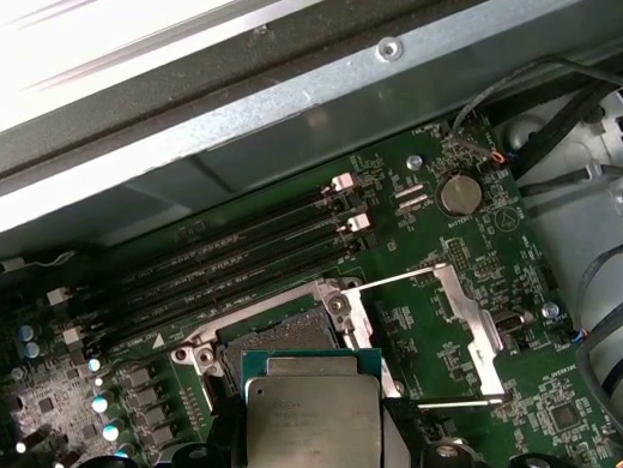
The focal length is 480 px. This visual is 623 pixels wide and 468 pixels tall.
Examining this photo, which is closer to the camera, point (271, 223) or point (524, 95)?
point (271, 223)

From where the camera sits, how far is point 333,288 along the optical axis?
0.777ft

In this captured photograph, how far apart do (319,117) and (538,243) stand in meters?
0.156

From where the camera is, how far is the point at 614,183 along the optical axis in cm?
26.1

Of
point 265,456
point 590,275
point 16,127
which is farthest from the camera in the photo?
point 590,275

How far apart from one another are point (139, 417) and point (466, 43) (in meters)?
0.226

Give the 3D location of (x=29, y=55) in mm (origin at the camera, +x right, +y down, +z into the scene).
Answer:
(-159, -100, 255)

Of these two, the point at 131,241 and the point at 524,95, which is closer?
the point at 131,241

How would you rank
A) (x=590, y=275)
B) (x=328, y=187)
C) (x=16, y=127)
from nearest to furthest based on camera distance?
(x=16, y=127), (x=328, y=187), (x=590, y=275)

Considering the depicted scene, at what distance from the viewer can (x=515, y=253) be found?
24.5 cm

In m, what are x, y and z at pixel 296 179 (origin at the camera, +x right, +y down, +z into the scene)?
(-0.008, -0.028, 0.240)

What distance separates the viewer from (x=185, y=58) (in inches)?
3.59

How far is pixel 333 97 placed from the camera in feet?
0.309

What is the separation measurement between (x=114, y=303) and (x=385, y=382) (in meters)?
0.142

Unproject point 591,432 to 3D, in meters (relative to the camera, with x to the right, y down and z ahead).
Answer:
(0.140, 0.100, 0.245)

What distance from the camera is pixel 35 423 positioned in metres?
0.235

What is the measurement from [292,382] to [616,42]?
0.734 feet

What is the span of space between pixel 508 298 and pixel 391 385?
0.074m

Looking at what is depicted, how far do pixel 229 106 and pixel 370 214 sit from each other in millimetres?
155

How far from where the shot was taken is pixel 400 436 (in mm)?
124

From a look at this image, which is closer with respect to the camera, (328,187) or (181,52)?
(328,187)

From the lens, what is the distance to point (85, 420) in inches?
9.30

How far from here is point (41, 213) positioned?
0.091m
